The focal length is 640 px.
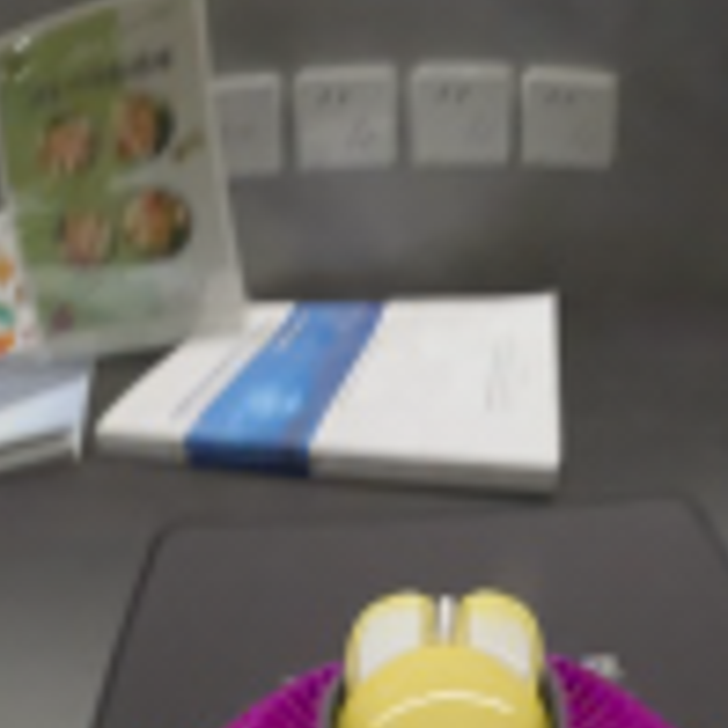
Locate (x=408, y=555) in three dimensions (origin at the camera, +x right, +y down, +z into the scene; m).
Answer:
(0.021, 0.094, 0.308)

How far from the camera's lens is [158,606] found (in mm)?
282

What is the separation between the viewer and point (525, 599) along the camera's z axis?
0.275 meters

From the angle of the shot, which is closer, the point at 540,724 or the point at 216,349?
the point at 540,724

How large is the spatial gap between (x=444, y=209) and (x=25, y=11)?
18.77 inches

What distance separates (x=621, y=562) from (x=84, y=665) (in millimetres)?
264

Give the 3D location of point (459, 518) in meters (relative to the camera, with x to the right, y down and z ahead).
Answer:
(0.050, 0.082, 0.333)

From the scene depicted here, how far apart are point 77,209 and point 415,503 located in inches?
15.18

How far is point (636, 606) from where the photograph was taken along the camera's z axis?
0.861ft

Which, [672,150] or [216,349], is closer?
[216,349]

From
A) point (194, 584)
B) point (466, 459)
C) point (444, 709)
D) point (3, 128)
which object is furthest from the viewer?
point (3, 128)

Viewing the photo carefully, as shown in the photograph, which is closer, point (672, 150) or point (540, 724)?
point (540, 724)

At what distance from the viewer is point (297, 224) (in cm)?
59.4

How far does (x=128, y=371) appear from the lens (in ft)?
1.784

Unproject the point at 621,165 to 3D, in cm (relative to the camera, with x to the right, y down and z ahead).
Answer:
(24.5, -19.8, 57.1)

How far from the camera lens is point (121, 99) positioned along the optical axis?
471 millimetres

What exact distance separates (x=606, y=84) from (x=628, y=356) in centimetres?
25.6

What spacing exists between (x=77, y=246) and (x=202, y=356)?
163 mm

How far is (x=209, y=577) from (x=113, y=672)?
0.072 m

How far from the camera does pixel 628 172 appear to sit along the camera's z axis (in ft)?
1.883

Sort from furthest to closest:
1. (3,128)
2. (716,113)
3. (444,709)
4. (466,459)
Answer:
1. (716,113)
2. (3,128)
3. (466,459)
4. (444,709)

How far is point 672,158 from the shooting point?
56.7 centimetres

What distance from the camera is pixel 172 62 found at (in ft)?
1.511
